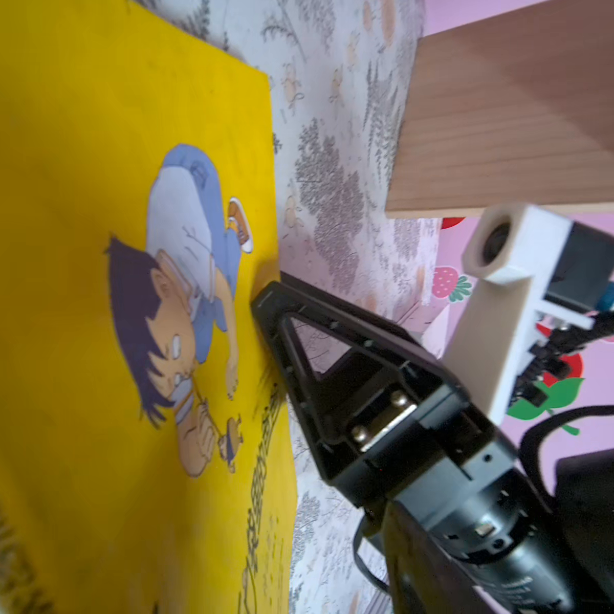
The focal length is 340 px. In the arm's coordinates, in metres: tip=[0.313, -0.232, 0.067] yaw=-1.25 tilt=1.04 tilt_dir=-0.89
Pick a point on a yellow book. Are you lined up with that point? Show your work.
Yellow book: at (85, 131)
Spot straight below the gripper: (171, 476)
Offset right in the picture ≈ -0.020 m
Offset up in the picture ≈ 0.095 m
Picture right, in the arm's axes = (cos(yaw), sin(yaw)) = (cos(-1.25), sin(-1.25)) = (0.315, -0.949)
Picture up, in the arm's axes = (-sin(yaw), cos(yaw)) = (0.949, 0.315)
Move = offset right · picture right + offset up · picture up = -0.020 · (0.315, -0.949) + 0.095 · (0.949, 0.315) = (0.084, 0.049) m
Target = tip + move = (0.313, -0.232) + (0.084, 0.049) = (0.397, -0.183) m
Distance to move = √(0.084² + 0.049²) = 0.097 m
Lined up (within 0.02 m)? 0.097 ≥ 0.02, so no
